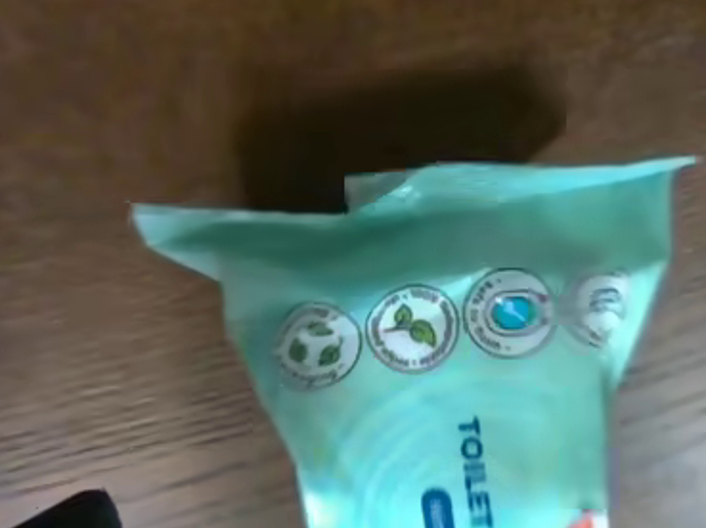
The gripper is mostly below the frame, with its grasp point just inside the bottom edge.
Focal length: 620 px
Q1. How far does the arm still need to advance before the fingertips are even with the teal tissue pack @ <456, 418> (cm)?
A1. roughly 1.0 centimeters

Q2. what's the in-plane offset to the teal tissue pack @ <456, 418> from the tool tip's line
(in cm)
A2. 0.4 centimeters to the right, 1.3 centimeters up

